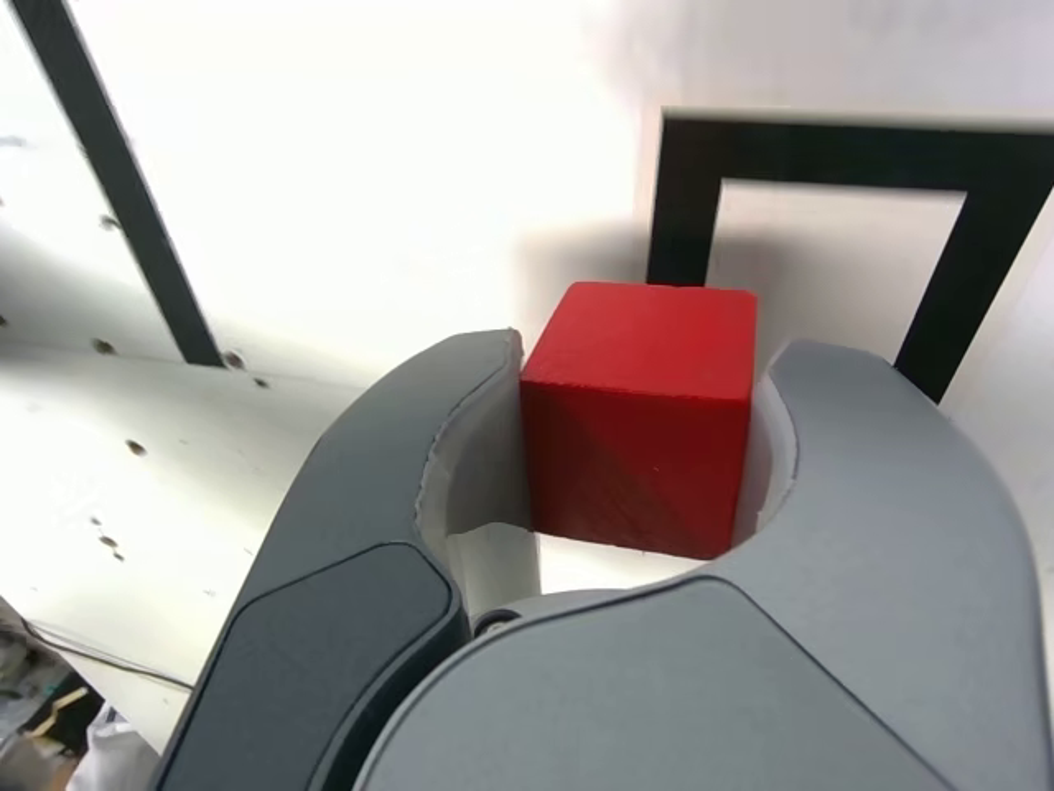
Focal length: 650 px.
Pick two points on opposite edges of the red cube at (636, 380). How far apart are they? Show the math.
True size ≈ 5.3 cm
Edge pixels: (622, 545), (645, 286)
Apparent size = sqrt((645 - 622)^2 + (545 - 286)^2) = 260 px
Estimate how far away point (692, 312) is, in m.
0.125
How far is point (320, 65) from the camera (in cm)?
17.9
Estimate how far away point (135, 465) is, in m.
0.334
